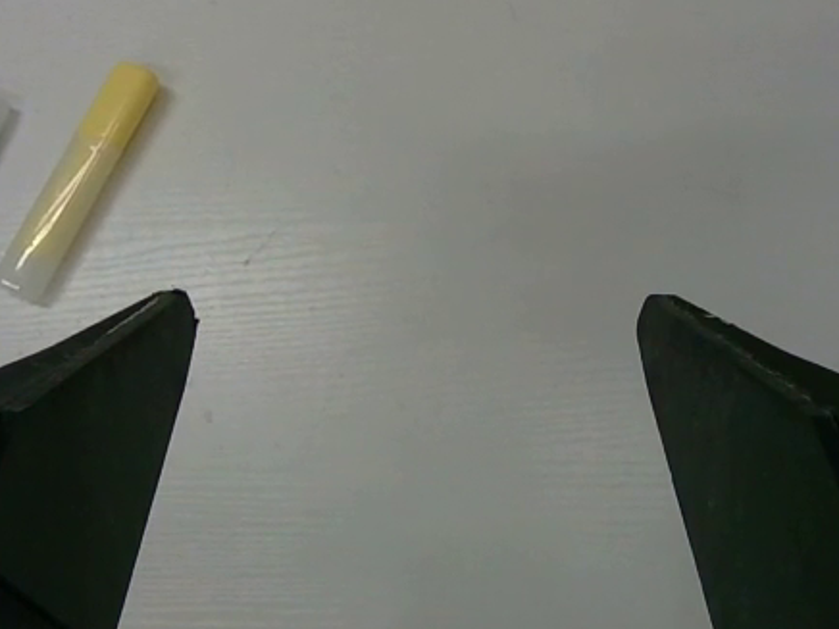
max dimension of the yellow marker - 116 millimetres
the yellow marker distance to camera - 339 millimetres
the yellow marker width - 22 millimetres
